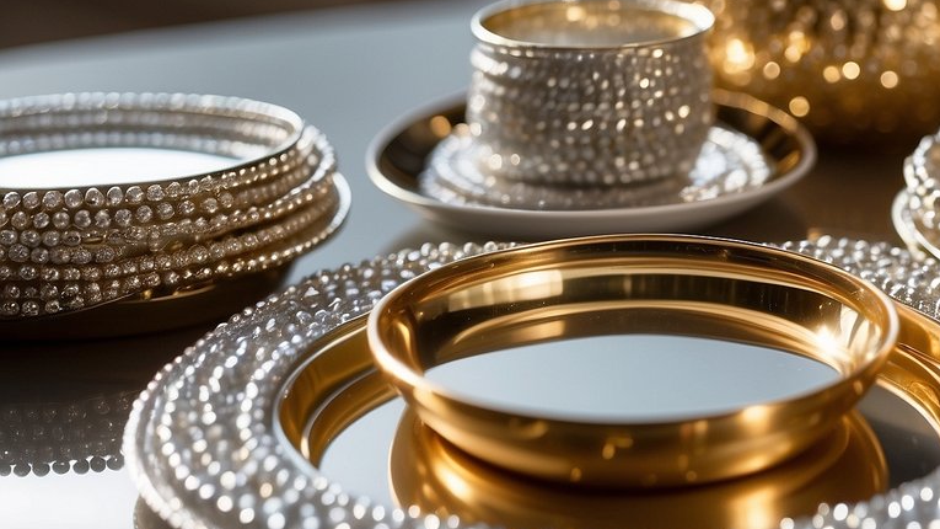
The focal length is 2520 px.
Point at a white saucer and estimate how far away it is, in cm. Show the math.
Pixel: (559, 213)
Edge pixels: (376, 181), (810, 167)
Apparent size = √((810 − 376)² + (181 − 167)²) = 434 px
Physical size ≈ 15.3 cm
Distance from the camera = focal length × physical size / apparent size = 2520 × 15.3 / 434 = 88.8 cm
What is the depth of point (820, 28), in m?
0.94
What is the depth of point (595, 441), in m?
0.67
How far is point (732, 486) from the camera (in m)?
0.69
